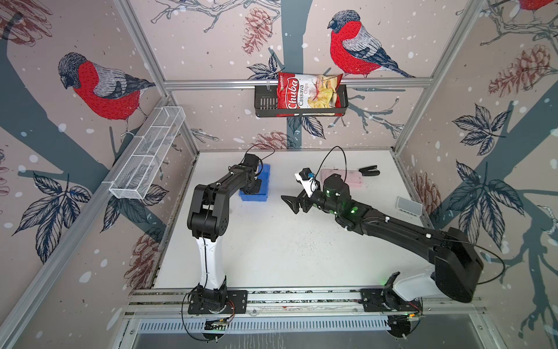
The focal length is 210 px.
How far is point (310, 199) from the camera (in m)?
0.688
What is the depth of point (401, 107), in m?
1.062
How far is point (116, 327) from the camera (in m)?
0.704
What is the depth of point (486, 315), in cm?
72.6
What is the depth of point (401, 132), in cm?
119.0
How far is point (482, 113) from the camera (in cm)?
71.2
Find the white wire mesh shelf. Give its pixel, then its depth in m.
(149, 147), 0.814 m
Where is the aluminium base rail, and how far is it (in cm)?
(140, 302), 76.2 cm
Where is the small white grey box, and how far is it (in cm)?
(406, 205), 98.2 cm
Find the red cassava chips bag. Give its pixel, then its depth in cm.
(296, 90), 88.6 cm
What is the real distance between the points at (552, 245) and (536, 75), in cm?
44.2
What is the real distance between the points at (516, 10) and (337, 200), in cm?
75.2
